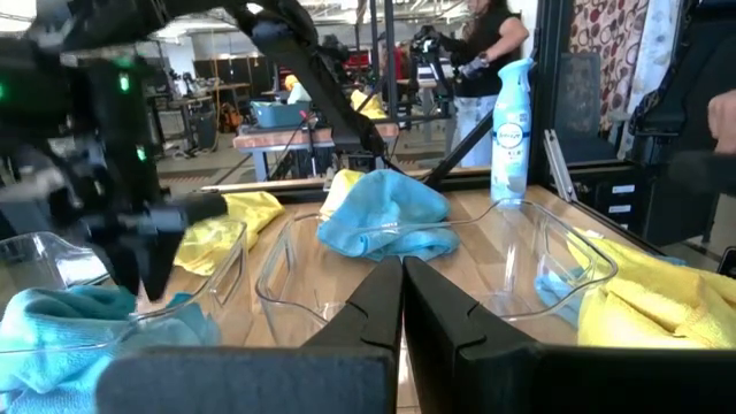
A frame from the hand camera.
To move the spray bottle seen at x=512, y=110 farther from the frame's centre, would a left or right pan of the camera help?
left

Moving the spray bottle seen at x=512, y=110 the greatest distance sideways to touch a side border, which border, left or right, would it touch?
left

